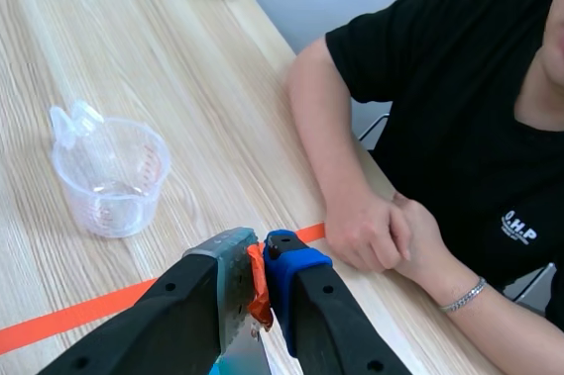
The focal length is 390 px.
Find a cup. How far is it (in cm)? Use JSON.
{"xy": [110, 160], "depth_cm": 39.2}
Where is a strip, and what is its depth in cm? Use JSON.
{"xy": [25, 333], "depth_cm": 31.5}
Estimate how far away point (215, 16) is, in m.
0.654
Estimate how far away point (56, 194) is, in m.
0.387
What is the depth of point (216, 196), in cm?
46.3
